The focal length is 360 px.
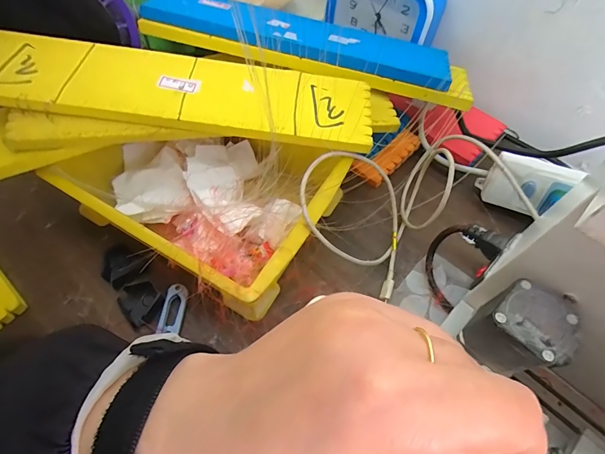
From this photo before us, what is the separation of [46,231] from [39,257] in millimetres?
30

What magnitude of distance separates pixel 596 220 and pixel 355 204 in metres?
0.26

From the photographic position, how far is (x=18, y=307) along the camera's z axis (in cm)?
32.3

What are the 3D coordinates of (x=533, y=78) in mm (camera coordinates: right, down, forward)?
(252, -162, 392)

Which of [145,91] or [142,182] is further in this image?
[142,182]

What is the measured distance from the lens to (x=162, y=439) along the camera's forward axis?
13.4 cm

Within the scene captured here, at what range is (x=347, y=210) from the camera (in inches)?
15.42

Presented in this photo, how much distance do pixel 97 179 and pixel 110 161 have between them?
2.5cm

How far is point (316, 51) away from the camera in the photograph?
363 millimetres

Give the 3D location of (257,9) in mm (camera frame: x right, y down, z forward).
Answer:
(-49, -237, 389)

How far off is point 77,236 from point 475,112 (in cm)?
47.2

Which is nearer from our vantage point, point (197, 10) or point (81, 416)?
point (81, 416)

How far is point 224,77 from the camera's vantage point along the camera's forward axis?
12.80 inches

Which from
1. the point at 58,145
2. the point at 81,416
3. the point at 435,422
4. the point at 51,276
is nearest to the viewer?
the point at 435,422

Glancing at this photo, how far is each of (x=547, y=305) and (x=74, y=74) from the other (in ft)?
1.35

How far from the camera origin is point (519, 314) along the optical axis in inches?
8.82

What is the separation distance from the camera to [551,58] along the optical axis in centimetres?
37.0

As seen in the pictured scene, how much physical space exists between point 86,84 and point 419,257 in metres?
0.35

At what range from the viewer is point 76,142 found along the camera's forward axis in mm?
305

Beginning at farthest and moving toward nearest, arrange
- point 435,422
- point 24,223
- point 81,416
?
point 24,223
point 81,416
point 435,422

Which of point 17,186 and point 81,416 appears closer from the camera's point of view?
point 81,416

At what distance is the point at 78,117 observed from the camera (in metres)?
0.30

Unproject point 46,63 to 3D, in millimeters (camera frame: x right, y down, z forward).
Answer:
(-229, -147, 317)
